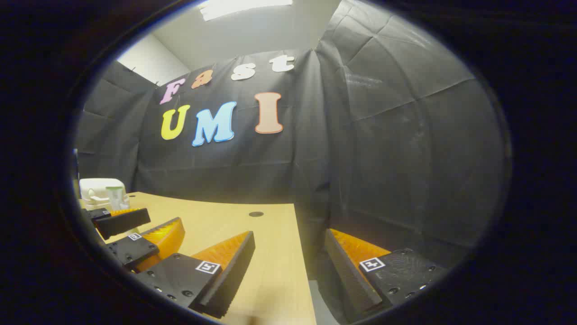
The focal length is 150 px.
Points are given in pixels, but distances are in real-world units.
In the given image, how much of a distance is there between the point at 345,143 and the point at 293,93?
1.683 ft

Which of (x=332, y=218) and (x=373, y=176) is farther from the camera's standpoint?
(x=332, y=218)

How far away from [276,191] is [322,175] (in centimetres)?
28.9

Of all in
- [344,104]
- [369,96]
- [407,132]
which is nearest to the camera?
[407,132]

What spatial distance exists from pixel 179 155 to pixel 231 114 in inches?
19.92

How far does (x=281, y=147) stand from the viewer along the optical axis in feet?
2.744

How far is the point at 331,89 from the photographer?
80.4 cm

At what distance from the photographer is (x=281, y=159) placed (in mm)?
832

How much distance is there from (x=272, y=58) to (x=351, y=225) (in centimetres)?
149.9

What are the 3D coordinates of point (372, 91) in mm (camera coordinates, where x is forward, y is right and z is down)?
(653, 509, -519)

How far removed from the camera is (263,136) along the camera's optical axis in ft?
2.735

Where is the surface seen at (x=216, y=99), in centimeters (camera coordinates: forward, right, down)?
(84.2, -53.3, -55.3)

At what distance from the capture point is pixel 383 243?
1.865 feet

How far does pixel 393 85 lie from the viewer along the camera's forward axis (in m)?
0.541

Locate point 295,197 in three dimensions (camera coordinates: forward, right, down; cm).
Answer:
(80.2, 3.9, 20.1)

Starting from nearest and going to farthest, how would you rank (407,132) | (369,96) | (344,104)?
(407,132) → (369,96) → (344,104)

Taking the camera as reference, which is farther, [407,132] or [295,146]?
[295,146]

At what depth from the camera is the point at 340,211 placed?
0.779m

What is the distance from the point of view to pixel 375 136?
66.5 centimetres

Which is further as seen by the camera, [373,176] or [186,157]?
[186,157]

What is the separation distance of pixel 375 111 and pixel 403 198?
1.818 ft

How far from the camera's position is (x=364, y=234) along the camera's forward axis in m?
0.683

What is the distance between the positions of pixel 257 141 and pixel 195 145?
1.485 ft
